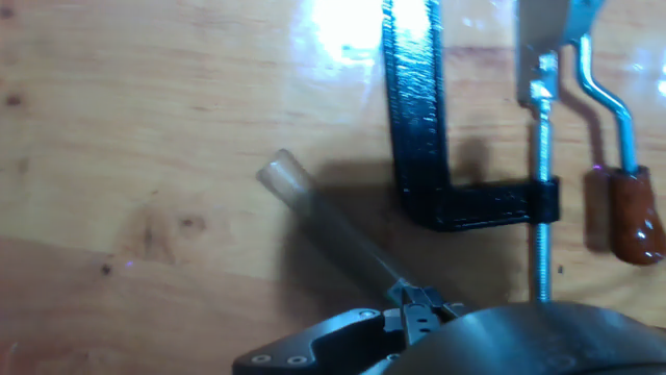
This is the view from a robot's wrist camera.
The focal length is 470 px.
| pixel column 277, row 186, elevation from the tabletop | 0.02 m |
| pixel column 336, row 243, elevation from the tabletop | 0.02 m |
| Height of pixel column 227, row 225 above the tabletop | 0.00 m |
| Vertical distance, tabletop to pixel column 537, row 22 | 0.04 m |
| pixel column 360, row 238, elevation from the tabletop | 0.02 m |
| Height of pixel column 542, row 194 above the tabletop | 0.02 m |
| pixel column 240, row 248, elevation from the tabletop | 0.00 m |
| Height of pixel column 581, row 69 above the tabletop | 0.05 m |
